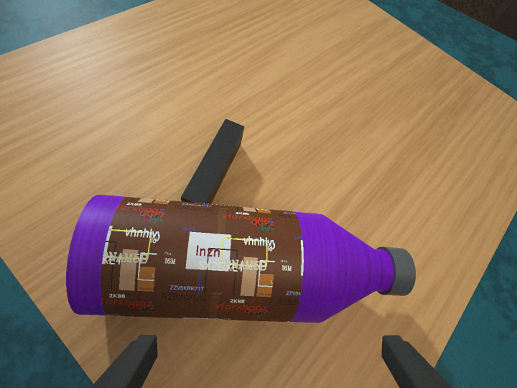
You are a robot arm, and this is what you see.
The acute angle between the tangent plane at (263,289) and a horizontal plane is 38 deg.
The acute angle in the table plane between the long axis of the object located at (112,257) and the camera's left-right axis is 1 deg.
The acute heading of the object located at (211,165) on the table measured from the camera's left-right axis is 70 deg.
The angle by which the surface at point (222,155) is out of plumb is 90 deg.
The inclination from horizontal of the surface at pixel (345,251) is 28 deg.
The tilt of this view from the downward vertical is 30 deg.
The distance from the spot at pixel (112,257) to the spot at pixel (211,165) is 10 centimetres.
